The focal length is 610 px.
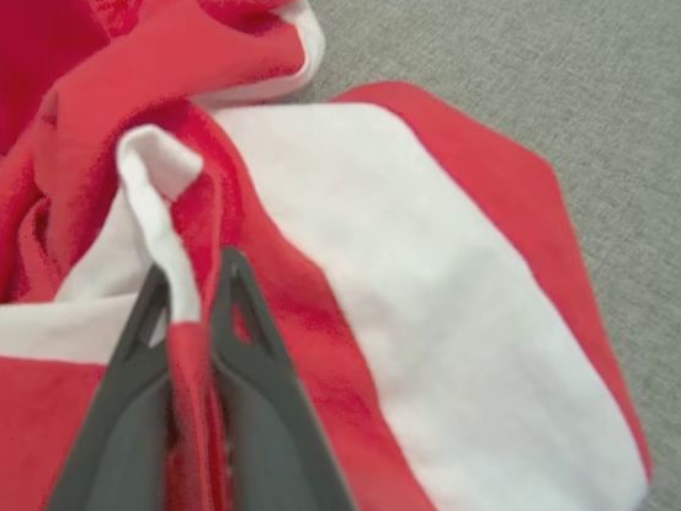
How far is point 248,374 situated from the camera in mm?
74

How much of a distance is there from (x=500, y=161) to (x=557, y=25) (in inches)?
5.41

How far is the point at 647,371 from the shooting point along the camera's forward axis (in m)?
0.180

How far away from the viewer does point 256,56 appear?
13.2 cm

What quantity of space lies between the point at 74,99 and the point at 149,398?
5.9 cm

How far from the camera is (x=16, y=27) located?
0.126 metres

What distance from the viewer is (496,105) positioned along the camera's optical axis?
8.63 inches

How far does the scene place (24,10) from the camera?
0.412ft

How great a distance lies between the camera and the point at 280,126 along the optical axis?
4.80 inches

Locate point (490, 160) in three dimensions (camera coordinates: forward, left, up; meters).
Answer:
(0.131, -0.029, 0.019)

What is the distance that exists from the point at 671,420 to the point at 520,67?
0.396 feet

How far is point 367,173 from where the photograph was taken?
119 mm

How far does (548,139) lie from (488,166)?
0.307 feet

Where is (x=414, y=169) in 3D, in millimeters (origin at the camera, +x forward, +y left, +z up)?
(122, -13, 16)

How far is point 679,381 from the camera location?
18.0 centimetres

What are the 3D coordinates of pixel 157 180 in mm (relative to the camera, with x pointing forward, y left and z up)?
(102, 31, 13)

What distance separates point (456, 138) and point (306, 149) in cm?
3.1

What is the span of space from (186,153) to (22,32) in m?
0.064
